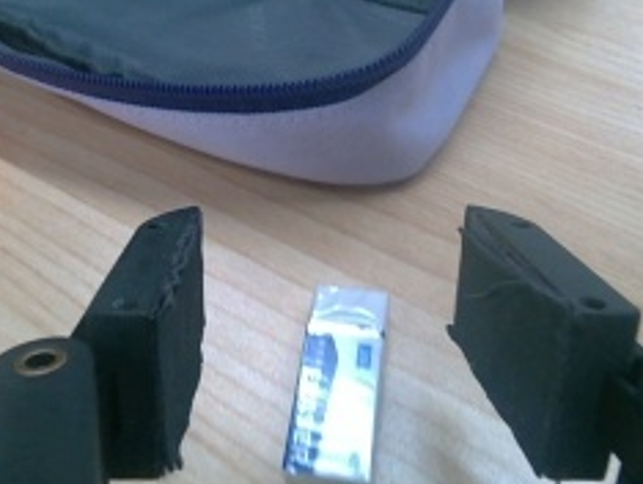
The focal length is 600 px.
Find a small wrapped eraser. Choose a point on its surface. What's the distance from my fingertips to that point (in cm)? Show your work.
Where the fingertips would meet: at (329, 254), depth ≈ 11.2 cm
Small wrapped eraser: at (339, 386), depth ≈ 12.4 cm
Ahead = object depth − fingertip depth = 12.4 − 11.2 = 1.2 cm
Right of the fingertips ≈ 0.3 cm
Down from the fingertips ≈ 2.8 cm
Distance = √(ahead² + right² + down²) = √(1.2² + 0.3² + 2.8²) = 3.1 cm
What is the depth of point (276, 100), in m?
0.140
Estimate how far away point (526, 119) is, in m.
0.181
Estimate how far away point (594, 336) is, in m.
0.069
